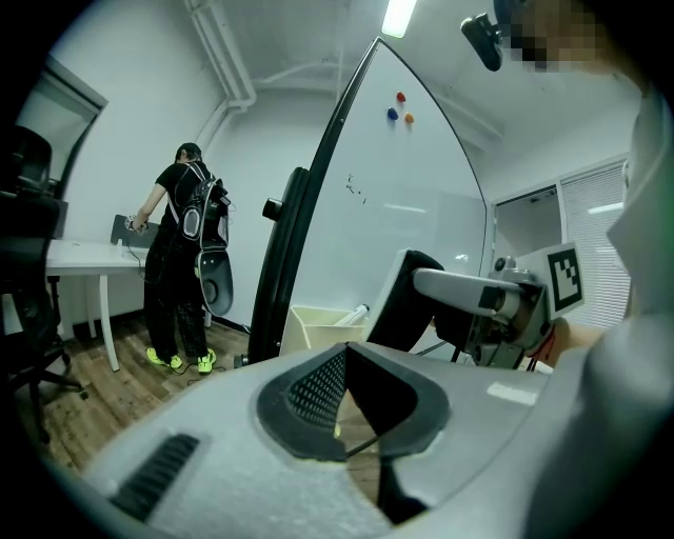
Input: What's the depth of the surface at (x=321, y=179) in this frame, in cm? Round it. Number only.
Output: 20
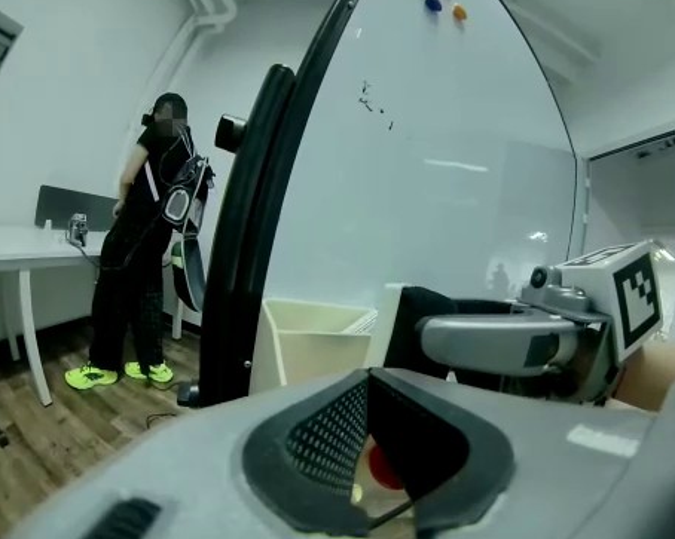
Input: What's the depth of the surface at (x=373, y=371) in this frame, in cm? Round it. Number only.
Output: 10
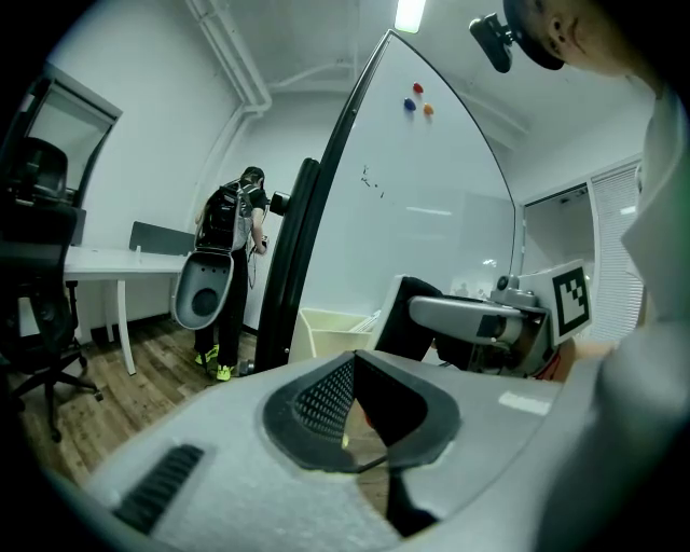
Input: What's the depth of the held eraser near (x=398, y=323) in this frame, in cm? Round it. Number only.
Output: 15
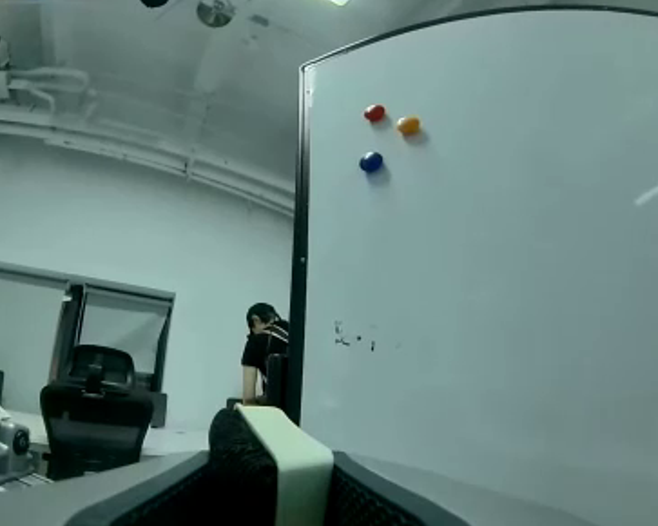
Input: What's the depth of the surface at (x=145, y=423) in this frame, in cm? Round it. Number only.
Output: 92
